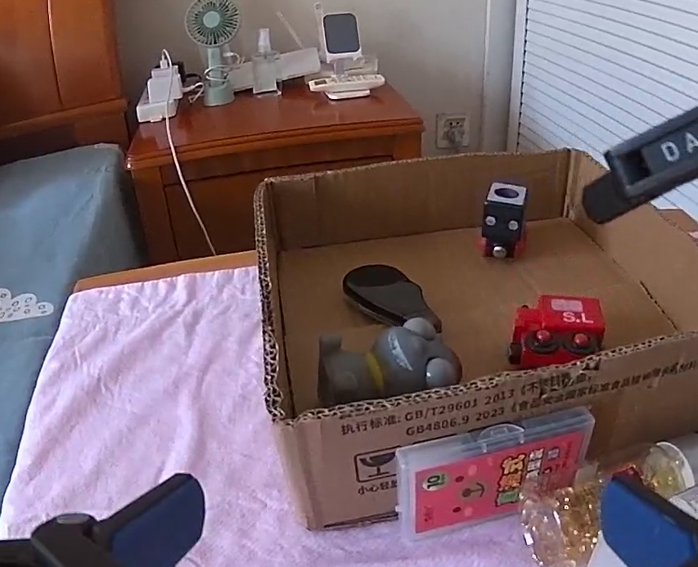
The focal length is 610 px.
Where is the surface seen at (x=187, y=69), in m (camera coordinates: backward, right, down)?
(-1.156, -0.330, -0.434)

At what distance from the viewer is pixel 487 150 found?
4.750 ft

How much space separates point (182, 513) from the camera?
0.12 meters

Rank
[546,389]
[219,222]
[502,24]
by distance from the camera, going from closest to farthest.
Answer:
[546,389]
[219,222]
[502,24]

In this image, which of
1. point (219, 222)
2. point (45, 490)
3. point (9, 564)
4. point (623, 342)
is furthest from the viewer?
point (219, 222)

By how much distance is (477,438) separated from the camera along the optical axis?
24.1cm

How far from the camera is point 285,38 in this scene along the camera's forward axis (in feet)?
4.02

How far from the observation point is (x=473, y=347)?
34.4 cm

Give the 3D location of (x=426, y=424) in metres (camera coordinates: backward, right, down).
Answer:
(-0.238, 0.031, 0.056)

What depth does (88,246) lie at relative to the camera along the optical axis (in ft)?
2.42

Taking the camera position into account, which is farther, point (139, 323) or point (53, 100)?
point (53, 100)

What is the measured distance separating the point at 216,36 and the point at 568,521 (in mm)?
1036

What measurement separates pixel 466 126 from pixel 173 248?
2.566ft

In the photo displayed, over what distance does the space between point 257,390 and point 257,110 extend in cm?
77.8

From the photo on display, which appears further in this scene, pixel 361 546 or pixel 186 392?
pixel 186 392

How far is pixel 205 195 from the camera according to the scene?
954 millimetres

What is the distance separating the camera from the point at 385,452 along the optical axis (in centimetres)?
24.3

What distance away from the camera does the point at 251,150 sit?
925 millimetres

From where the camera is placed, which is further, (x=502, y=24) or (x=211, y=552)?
(x=502, y=24)

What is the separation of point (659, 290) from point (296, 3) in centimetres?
107.1

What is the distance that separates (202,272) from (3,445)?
0.23 metres

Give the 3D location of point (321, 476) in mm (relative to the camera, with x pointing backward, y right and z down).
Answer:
(-244, -12, 80)

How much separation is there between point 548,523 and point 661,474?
56 mm
